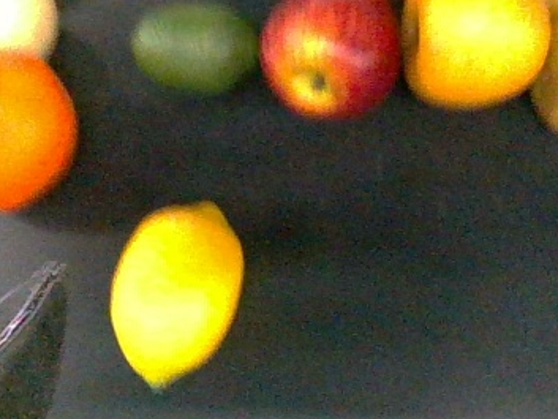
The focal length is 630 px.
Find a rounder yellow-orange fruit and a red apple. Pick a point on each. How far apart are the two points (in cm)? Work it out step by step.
Rounder yellow-orange fruit: pixel (475, 29), depth: about 33.7 cm
Red apple: pixel (332, 45), depth: about 34.6 cm
Gap in the image plane: about 7.6 cm
Depth gap = 34.6 - 33.7 = 0.9 cm
Total distance = sqrt(gap in the image plane^2 + depth gap^2) = sqrt(7.6^2 + 0.9^2) = 7.7 cm
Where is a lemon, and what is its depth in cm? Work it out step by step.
Location: (177, 290)
Edge pixels: (117, 265), (233, 318)
Size in the image = sqrt((233 - 117)^2 + (318 - 265)^2) = 128 px
Actual size: about 6.7 cm
Distance = focal length * actual size / size in the image = 630 * 6.7 / 128 = 33.0 cm
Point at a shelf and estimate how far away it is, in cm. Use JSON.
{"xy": [429, 283], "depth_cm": 34.5}
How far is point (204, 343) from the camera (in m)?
0.30
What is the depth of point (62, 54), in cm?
44.8
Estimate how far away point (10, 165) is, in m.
0.35
